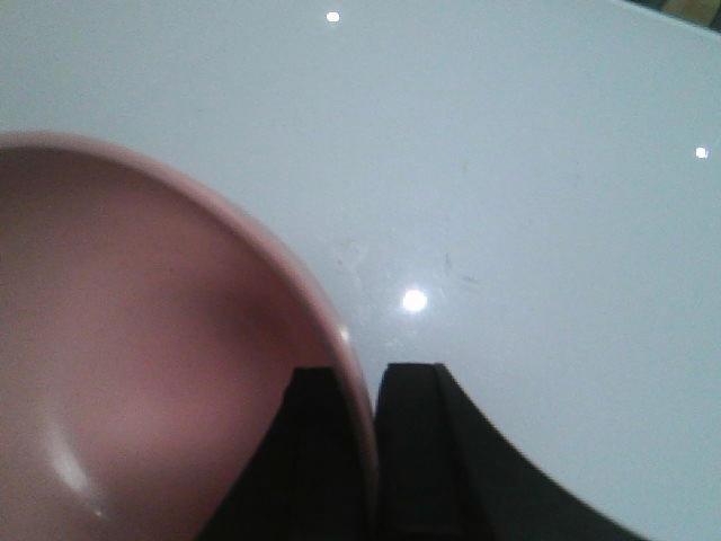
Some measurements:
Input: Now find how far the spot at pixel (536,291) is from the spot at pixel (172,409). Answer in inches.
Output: That's roughly 10.8 in.
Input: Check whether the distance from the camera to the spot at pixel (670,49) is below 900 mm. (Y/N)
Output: Y
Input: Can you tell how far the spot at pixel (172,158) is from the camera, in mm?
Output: Roughly 440 mm.
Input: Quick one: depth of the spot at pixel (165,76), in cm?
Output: Roughly 49.5 cm from the viewpoint.
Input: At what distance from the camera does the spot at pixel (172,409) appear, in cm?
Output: 15.8 cm from the camera.
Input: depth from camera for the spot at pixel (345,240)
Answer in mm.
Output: Estimated at 395 mm.
